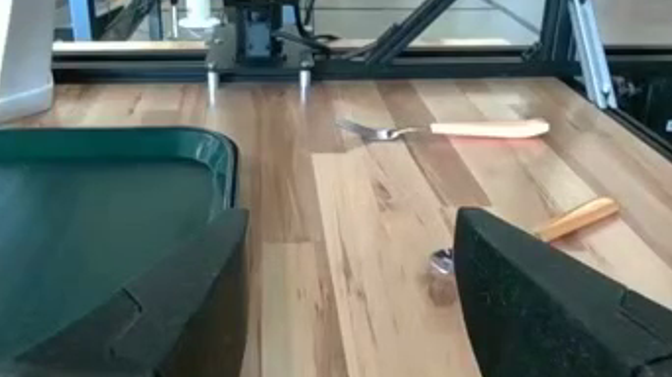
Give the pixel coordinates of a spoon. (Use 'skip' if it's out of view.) (564, 224)
